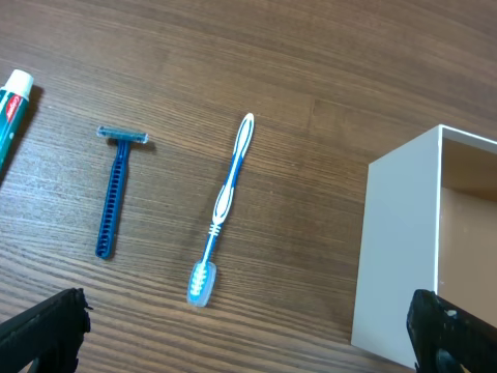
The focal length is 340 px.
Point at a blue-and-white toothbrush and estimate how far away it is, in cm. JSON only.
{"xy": [203, 275], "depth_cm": 27.6}
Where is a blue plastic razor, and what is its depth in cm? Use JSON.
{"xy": [125, 136], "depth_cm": 29.5}
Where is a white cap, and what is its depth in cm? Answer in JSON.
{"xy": [19, 82], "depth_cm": 28.4}
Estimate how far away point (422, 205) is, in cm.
25.9
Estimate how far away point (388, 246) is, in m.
0.287
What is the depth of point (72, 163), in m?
0.296
